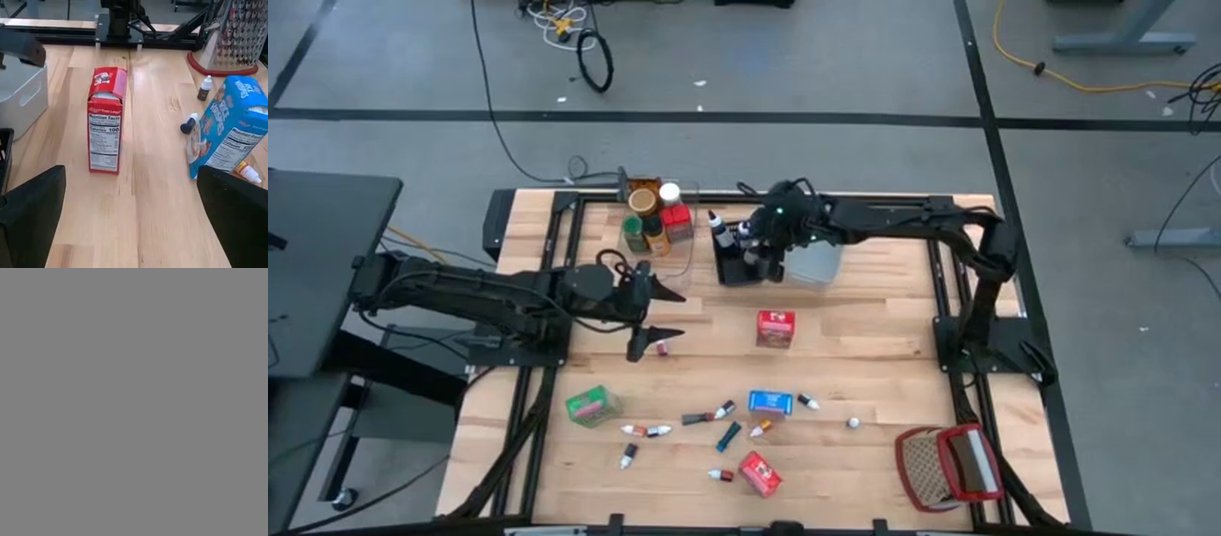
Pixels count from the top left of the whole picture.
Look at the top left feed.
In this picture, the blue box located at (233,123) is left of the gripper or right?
Right, I think.

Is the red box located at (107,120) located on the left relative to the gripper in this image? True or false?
True.

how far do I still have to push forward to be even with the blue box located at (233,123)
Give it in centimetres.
Roughly 13.9 centimetres ahead of the tips.

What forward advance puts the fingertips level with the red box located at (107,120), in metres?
About 0.157 metres, forward only.

